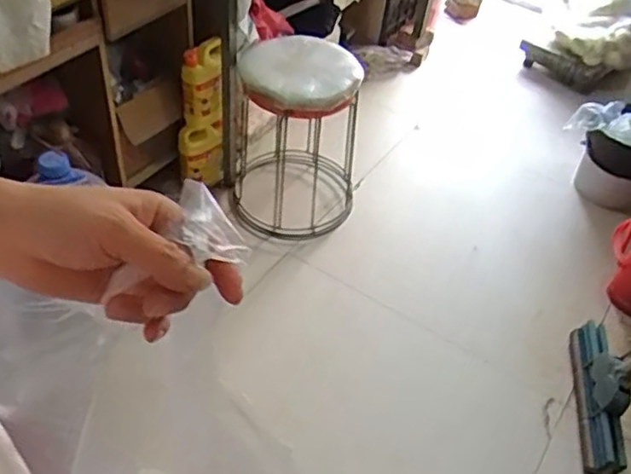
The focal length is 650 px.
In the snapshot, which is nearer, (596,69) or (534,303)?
(534,303)

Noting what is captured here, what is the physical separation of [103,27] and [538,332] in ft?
4.097

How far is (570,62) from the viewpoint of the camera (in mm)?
2168

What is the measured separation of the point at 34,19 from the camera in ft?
3.622

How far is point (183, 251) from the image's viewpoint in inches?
14.26

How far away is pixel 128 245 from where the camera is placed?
1.139 ft

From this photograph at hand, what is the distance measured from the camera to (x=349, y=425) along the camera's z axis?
1542mm

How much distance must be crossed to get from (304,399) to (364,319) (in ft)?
0.815

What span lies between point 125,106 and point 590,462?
1.375 metres

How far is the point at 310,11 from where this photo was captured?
2.037 m

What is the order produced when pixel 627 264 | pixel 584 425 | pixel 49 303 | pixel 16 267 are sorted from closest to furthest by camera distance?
1. pixel 16 267
2. pixel 49 303
3. pixel 584 425
4. pixel 627 264

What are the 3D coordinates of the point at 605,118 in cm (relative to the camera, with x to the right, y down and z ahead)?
(79.5, -32.6, 179.0)

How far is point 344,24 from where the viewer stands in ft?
7.701

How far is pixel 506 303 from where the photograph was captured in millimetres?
1706

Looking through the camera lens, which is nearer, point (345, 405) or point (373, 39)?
point (345, 405)

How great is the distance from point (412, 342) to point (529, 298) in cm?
35.3

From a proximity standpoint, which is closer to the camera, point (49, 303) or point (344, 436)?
point (49, 303)

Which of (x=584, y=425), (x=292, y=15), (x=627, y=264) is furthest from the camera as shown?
(x=292, y=15)

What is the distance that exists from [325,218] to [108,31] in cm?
76.3

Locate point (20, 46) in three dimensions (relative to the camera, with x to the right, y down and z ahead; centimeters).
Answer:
(-50.2, -32.4, 111.0)

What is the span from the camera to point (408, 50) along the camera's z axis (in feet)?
7.518

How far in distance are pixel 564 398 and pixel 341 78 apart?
0.913 metres

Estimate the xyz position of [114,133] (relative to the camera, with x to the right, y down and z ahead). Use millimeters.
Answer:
(-498, -257, 1621)
